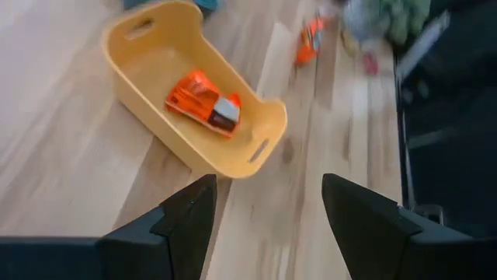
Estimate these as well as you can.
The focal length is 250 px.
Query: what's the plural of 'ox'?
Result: Oxen
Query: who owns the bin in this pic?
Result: Can't tell who owns it from a photo.
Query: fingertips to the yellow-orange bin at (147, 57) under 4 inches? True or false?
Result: False.
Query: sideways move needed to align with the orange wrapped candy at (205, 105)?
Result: Left 2.1 inches.
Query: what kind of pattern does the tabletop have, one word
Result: Woodgrain
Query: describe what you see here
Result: A black two-fingered gripper is over a wooden surface with an open bin holding a shiny orange packet, and there are some blurry items in the background.
